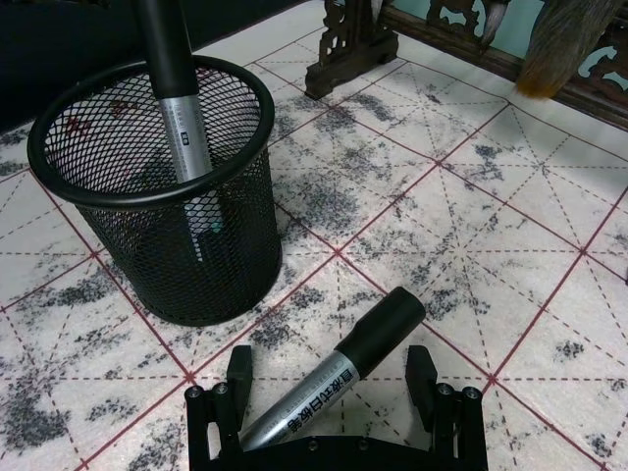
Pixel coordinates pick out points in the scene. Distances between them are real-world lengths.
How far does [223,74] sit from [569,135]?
251 millimetres

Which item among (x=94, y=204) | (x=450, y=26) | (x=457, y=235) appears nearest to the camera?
(x=94, y=204)

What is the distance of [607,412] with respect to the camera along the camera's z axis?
16.8 cm

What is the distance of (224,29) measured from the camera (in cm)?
37.4

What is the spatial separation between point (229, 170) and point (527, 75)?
176mm

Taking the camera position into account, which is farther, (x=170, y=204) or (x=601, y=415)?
(x=601, y=415)

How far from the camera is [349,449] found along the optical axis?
102 millimetres

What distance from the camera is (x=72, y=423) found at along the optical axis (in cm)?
16.5

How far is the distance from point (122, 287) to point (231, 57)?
0.779ft

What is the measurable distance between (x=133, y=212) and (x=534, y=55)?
8.05 inches

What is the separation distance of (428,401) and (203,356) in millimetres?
105

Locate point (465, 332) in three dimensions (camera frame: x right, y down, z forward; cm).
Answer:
(7.5, 4.8, 19.1)

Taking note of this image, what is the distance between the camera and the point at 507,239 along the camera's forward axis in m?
0.22

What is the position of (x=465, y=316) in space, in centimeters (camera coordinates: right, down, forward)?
(7.7, 4.1, 19.6)

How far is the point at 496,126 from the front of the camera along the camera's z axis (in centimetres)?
28.5

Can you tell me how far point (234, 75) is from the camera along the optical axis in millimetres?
167

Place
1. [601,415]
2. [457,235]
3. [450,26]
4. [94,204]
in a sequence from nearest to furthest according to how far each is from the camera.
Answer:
[94,204]
[601,415]
[457,235]
[450,26]

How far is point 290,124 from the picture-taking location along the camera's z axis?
291mm

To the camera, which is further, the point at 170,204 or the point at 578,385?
the point at 578,385

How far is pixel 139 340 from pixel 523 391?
0.18 meters

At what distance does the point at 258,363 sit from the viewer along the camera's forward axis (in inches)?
7.19

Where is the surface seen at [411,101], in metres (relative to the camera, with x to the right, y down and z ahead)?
(0.077, -0.108, 0.306)

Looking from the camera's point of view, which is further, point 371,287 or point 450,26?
point 450,26
